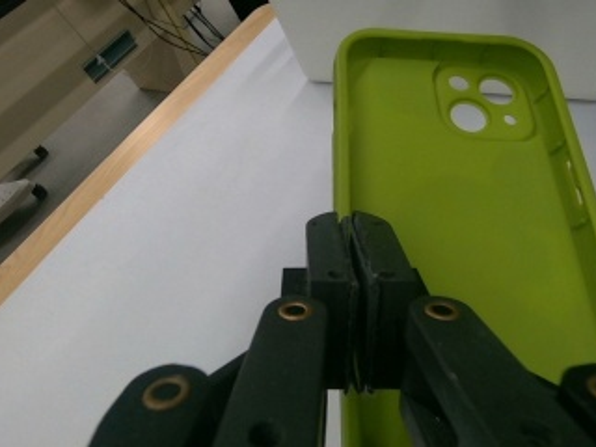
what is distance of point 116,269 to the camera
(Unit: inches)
About 13.2 in.
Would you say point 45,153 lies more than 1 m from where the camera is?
Yes.
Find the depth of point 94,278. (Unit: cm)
Looks like 33.9 cm.
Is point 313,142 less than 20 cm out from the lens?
No.
